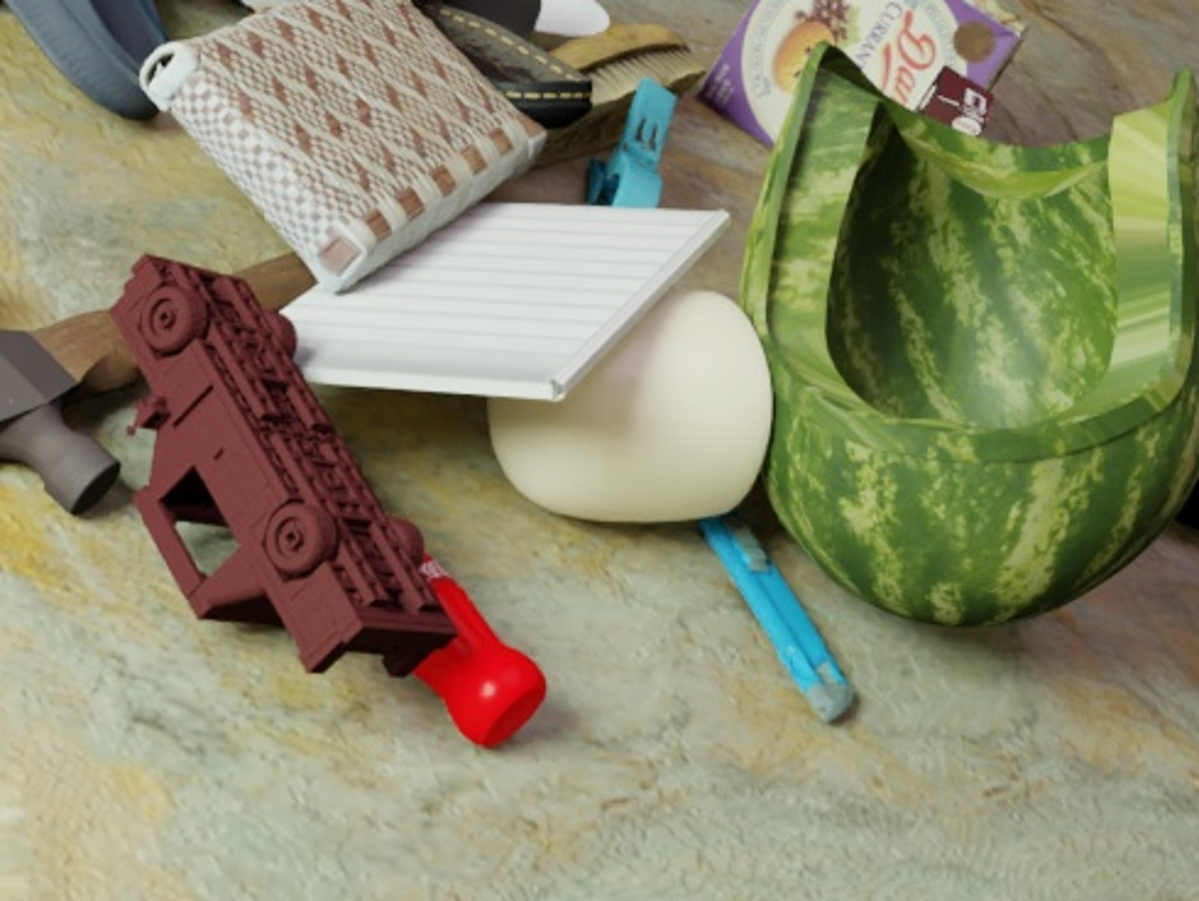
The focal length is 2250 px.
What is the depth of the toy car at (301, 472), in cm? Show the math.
Edges: (142, 257), (402, 677)
True size ≈ 17.6 cm
Apparent size = √((402 - 142)² + (677 - 257)²) = 494 px
Depth = focal length × true size / apparent size = 2250 × 17.6 / 494 = 80.2 cm
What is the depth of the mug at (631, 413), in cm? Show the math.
Edges: (486, 407), (772, 407)
True size ≈ 12.1 cm
Apparent size = 772 - 486 = 286 px
Depth = focal length × true size / apparent size = 2250 × 12.1 / 286 = 95.2 cm
